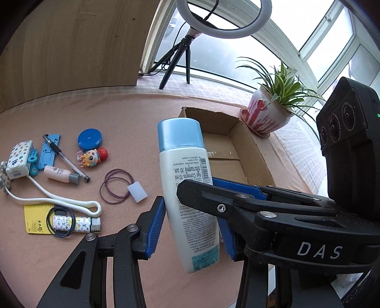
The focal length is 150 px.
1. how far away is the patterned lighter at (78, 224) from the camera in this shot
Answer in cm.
14.5
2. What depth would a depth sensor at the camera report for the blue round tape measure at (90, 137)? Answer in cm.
21.8
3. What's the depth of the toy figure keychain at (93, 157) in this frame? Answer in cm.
20.1
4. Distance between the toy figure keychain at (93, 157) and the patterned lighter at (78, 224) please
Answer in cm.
11.0
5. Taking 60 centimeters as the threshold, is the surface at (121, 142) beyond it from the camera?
nope
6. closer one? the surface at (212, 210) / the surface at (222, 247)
surface at (212, 210)
